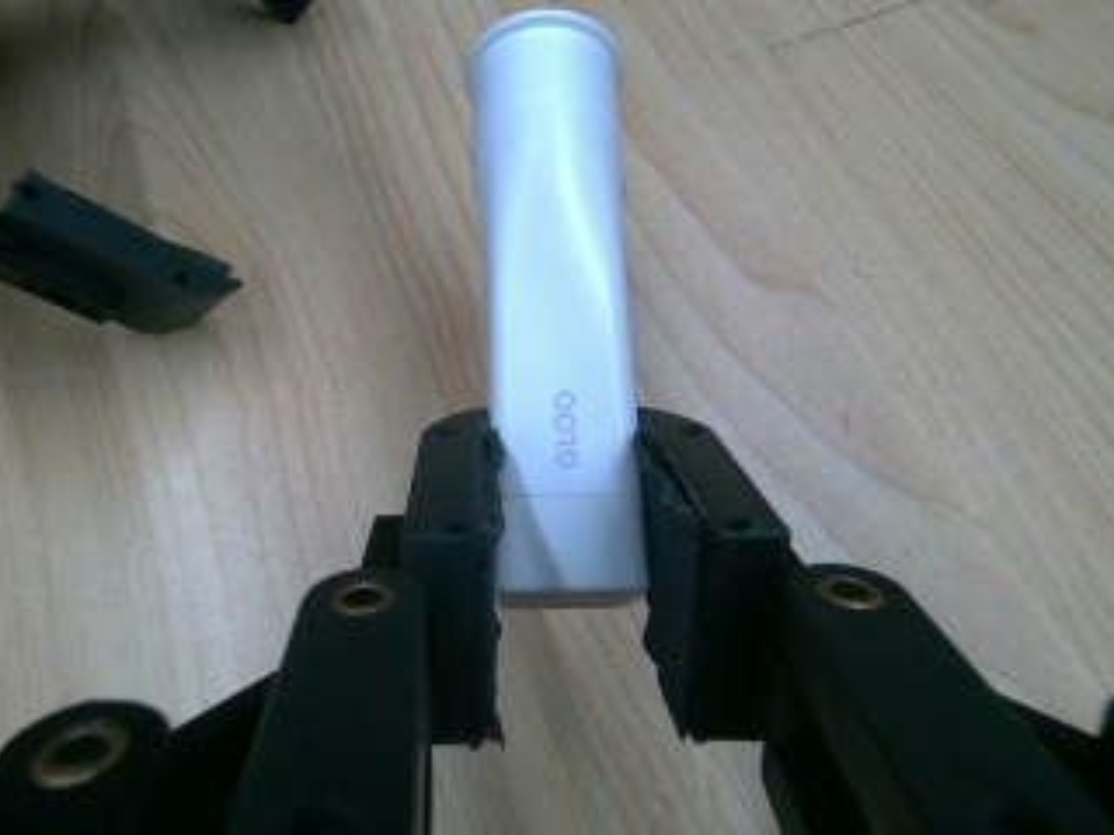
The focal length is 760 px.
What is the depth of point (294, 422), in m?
0.15
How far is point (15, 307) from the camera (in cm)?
16.2
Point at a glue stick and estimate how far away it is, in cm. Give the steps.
Position in the image: (555, 276)
Edges: (489, 309), (628, 302)
Apparent span = √((628 - 489)² + (309 - 302)²) = 139 px
True span ≈ 1.8 cm
Depth = focal length · true span / apparent span = 760 · 1.8 / 139 = 9.8 cm
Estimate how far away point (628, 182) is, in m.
0.17
